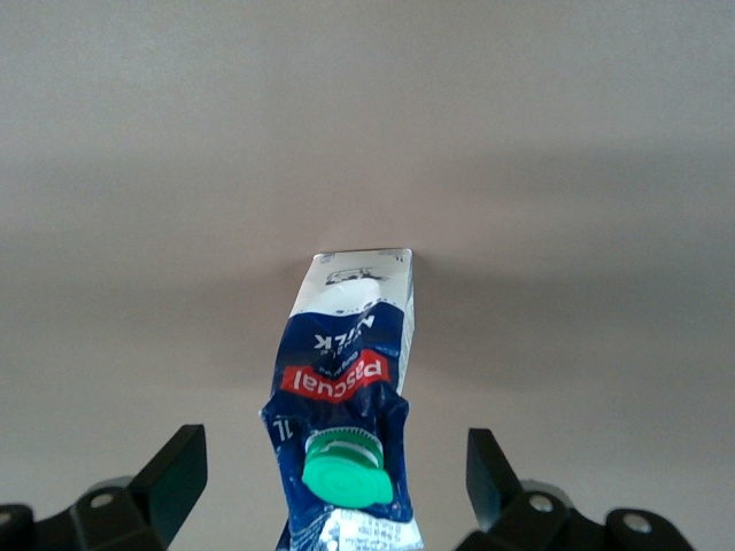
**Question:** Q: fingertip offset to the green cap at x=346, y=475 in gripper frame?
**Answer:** 0.2 centimetres right, 1.3 centimetres down and 0.3 centimetres back from the fingertips.

